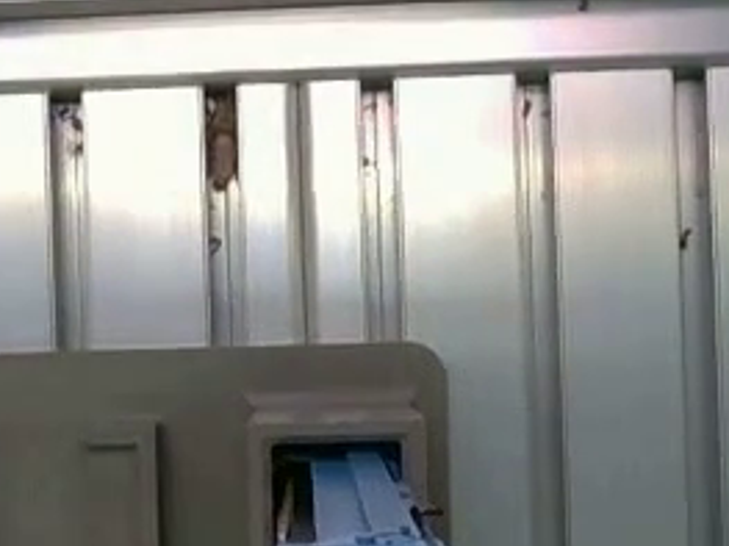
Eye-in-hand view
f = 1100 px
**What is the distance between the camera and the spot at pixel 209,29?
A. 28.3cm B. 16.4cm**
A

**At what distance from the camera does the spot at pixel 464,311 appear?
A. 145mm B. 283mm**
B

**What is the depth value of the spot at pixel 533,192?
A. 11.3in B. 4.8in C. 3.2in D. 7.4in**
A

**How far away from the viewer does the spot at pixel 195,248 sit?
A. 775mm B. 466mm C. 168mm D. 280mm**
D

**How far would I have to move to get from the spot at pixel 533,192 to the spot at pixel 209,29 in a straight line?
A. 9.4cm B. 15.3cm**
A

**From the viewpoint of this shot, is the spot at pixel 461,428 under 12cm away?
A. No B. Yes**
A

